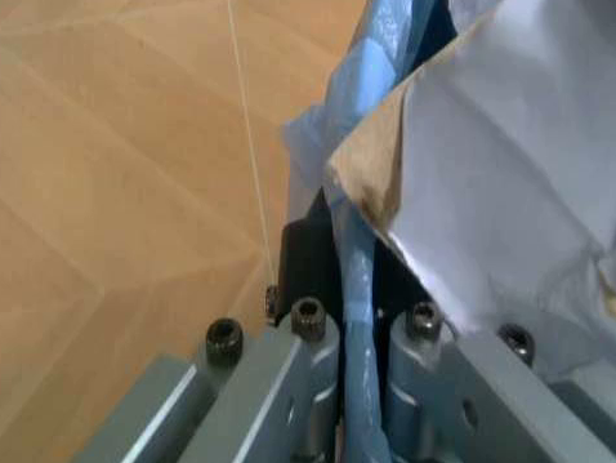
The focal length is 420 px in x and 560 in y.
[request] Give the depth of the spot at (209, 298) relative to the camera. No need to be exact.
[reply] 53 centimeters
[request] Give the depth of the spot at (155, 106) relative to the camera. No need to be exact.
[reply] 64 centimeters
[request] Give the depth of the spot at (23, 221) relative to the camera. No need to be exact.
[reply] 55 centimeters
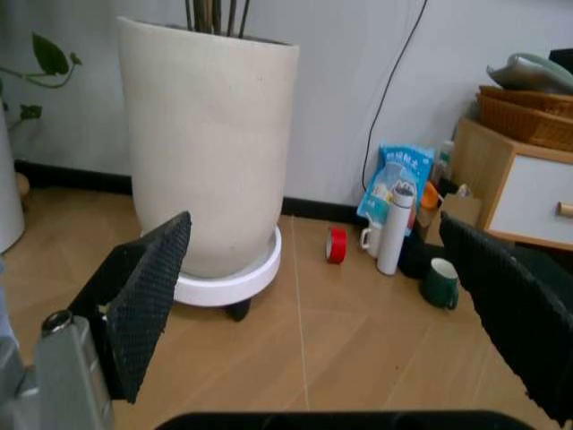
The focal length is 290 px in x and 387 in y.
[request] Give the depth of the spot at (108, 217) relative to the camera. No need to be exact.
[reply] 104 centimeters
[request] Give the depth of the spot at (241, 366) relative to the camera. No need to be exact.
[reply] 66 centimeters
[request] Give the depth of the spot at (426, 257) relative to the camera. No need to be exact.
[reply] 95 centimeters
